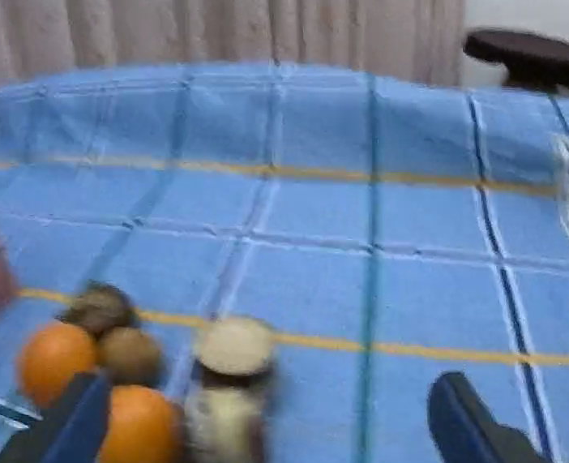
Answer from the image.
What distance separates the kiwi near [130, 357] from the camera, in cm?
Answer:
19.7 cm
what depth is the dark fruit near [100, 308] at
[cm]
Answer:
21.9 cm
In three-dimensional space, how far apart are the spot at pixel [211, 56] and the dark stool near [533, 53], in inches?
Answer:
49.1 in
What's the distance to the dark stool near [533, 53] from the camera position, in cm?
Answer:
169.2 cm
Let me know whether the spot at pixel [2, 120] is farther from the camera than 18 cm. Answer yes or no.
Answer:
yes
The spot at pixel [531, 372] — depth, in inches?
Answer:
7.9 in
